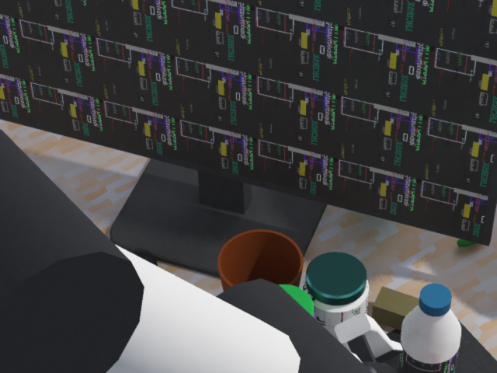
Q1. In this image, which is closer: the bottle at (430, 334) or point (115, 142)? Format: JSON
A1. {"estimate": "bottle at (430, 334)"}

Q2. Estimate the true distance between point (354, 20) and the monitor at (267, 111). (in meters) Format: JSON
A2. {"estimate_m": 0.17}

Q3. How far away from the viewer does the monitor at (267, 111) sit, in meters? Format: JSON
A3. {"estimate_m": 1.47}

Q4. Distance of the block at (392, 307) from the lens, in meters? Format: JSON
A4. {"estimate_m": 1.49}

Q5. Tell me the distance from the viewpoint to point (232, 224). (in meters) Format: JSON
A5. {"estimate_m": 1.60}

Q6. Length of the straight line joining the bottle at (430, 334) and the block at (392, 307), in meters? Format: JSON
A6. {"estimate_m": 0.16}

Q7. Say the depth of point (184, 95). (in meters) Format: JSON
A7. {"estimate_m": 1.49}

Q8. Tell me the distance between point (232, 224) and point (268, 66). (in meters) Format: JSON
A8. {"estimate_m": 0.25}

